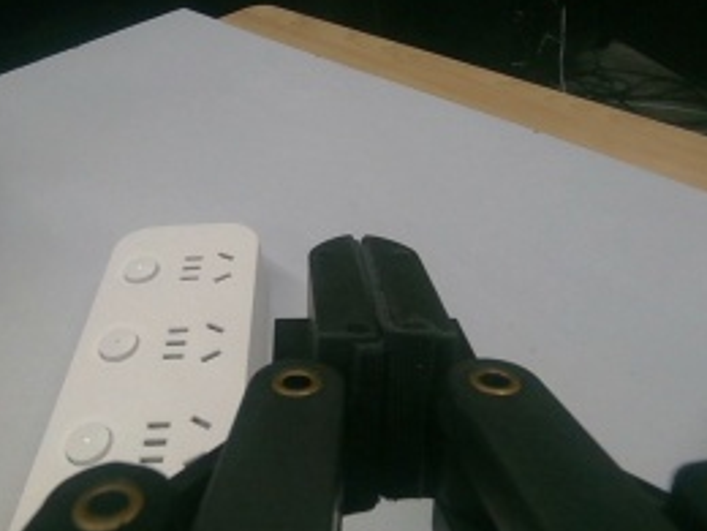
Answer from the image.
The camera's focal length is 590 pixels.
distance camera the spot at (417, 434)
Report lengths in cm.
8.1
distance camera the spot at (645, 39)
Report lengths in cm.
196.9
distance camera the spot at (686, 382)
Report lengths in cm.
24.9
